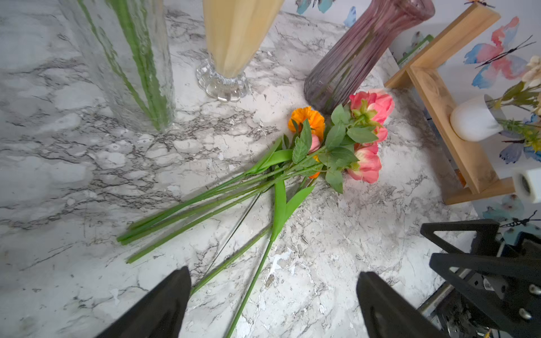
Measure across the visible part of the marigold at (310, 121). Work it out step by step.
Actual size ≈ 6.7 cm
Edge pixels: (291, 115), (325, 127)
Apparent size = √((325 − 291)² + (127 − 115)²) = 36 px
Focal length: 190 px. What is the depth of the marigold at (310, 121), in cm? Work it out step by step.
Distance = focal length × actual size ÷ apparent size = 190 × 6.7 ÷ 36 = 35.4 cm
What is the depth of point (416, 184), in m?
0.482
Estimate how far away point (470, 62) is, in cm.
56.9
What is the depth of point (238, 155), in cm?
32.1
